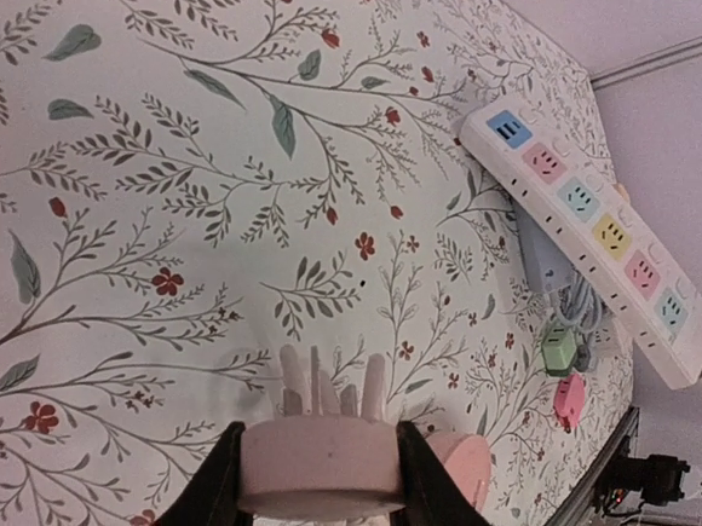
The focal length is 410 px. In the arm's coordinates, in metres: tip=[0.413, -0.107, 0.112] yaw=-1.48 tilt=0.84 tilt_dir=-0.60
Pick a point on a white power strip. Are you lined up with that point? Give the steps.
White power strip: at (547, 174)
Where the gripper would land, going straight down: (184, 371)
Gap right in the picture ≈ 0.266 m
Gap up in the picture ≈ 0.134 m
Picture right, in the arm's axes = (cos(yaw), sin(yaw)) = (cos(-1.48), sin(-1.48)) = (0.091, -0.996)
Picture up, in the arm's axes = (-sin(yaw), cos(yaw)) = (0.996, 0.091)
Move = gap right × picture right + gap up × picture up = 0.266 × (0.091, -0.996) + 0.134 × (0.996, 0.091) = (0.158, -0.253) m
Target = tip + move = (0.413, -0.107) + (0.158, -0.253) = (0.571, -0.360) m
Length of the move = √(0.158² + (-0.253)²) = 0.298 m
Lined up (within 0.02 m)? 0.298 ≥ 0.02, so no
